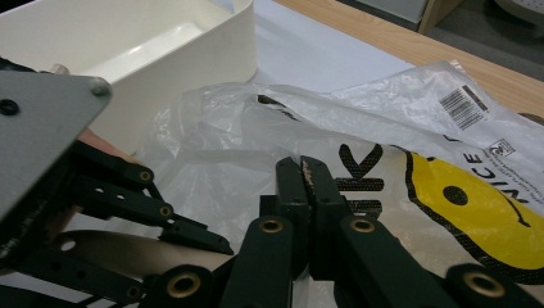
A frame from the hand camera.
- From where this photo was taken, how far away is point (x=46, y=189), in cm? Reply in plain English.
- Estimated at 12.6 centimetres.
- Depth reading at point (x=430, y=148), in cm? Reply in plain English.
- Close to 25.4 centimetres.
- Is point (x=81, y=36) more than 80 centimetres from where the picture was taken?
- nope
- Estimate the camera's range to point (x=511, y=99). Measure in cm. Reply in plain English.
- 32.3 centimetres from the camera.
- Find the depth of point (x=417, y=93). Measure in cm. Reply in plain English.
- About 29.5 centimetres from the camera.
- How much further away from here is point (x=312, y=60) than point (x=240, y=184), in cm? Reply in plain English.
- by 10.1 centimetres
